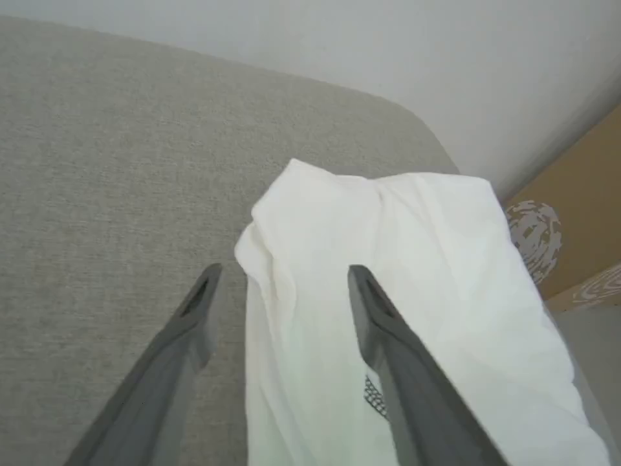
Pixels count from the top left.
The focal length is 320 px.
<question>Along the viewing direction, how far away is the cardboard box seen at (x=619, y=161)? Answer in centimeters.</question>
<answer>62</answer>
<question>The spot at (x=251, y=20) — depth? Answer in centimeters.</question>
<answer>44</answer>
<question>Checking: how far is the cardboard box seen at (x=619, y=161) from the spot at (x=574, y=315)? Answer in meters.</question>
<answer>0.41</answer>
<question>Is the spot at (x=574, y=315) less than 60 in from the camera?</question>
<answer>yes</answer>
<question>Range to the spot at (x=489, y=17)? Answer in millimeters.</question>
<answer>502</answer>
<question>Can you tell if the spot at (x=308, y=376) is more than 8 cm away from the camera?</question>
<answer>yes</answer>
